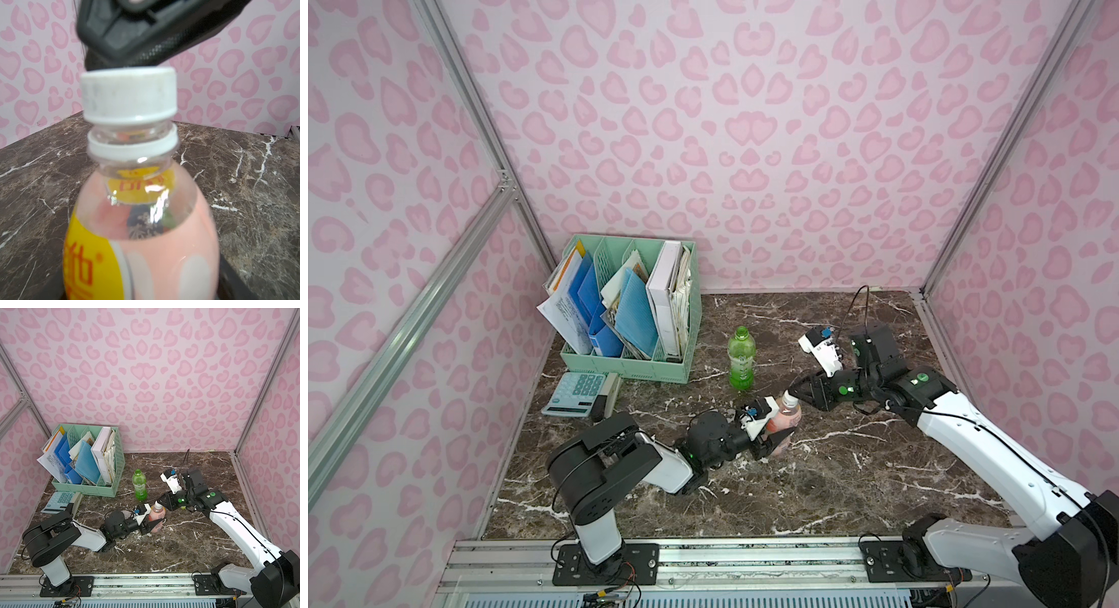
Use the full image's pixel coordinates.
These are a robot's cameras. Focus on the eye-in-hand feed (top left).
### Find the distance between the white cap near [130, 95] and the camera. [millimeters]
42

### Find the distance between the spot at pixel [222, 200] and the camera. [millimeters]
290

### Find the distance between the spot at pixel [227, 264] and the camera. [millimeters]
65

### Find the distance between the spot at pixel [59, 27] and the camera. [millimeters]
566

